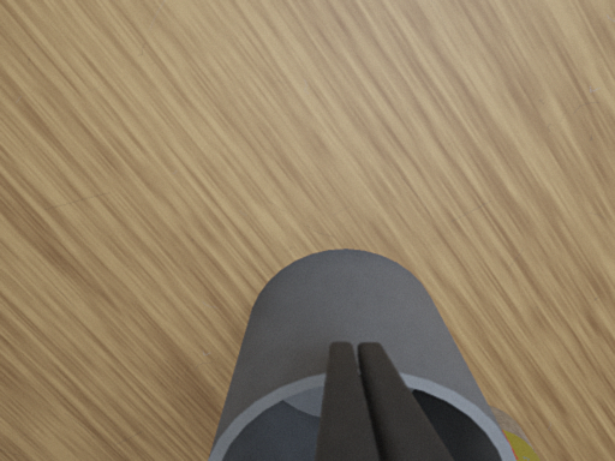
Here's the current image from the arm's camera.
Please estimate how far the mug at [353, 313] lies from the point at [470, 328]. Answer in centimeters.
8.2
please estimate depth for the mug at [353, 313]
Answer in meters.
0.130
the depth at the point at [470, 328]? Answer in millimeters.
191
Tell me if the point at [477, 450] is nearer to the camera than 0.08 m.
no
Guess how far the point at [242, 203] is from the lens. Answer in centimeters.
17.7
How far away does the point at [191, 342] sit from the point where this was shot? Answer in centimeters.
19.5
